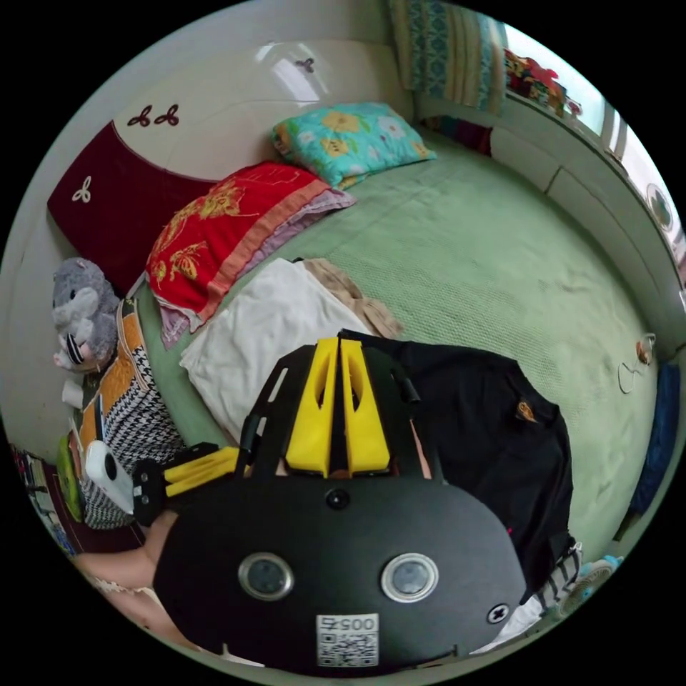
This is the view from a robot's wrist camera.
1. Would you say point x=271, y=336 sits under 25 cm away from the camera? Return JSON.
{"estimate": false}
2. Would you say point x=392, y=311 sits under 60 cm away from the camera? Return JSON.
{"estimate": true}
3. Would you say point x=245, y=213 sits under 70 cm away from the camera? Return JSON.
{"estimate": true}
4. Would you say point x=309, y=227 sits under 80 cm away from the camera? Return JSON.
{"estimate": true}
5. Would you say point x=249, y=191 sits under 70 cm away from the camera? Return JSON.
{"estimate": true}
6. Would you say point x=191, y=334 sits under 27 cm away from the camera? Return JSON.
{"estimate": false}
